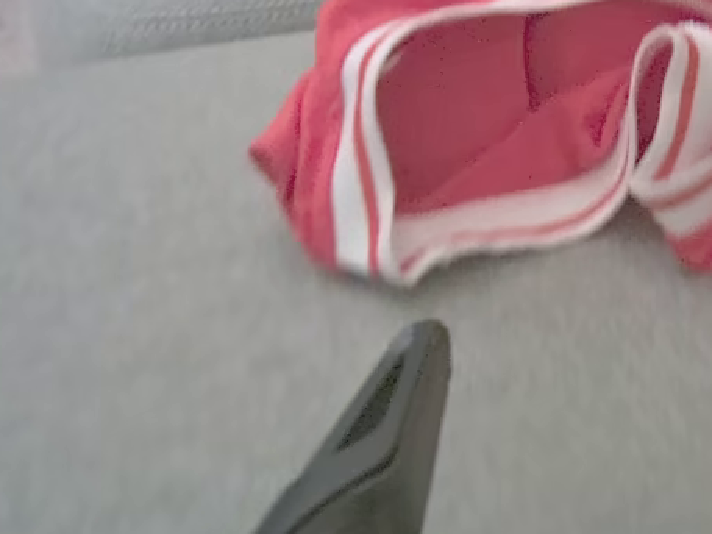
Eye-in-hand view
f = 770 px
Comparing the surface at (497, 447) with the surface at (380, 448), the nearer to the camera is the surface at (380, 448).
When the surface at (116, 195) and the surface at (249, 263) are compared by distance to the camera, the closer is the surface at (249, 263).
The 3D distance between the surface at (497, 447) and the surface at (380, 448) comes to seventy-seven millimetres.
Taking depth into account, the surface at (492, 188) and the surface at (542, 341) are fifty-four millimetres apart.
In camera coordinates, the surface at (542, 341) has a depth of one hundred seventy-three millimetres.
